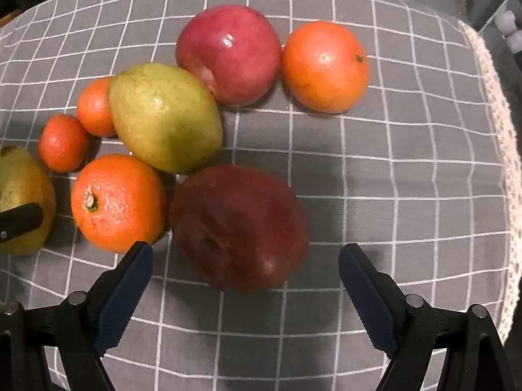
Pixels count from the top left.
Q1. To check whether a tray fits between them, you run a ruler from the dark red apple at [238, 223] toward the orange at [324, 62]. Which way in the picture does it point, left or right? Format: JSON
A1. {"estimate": "right"}

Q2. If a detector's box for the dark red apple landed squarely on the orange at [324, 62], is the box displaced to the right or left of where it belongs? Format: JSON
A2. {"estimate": "right"}

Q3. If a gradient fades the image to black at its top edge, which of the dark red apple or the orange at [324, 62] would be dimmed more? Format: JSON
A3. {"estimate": "the orange"}

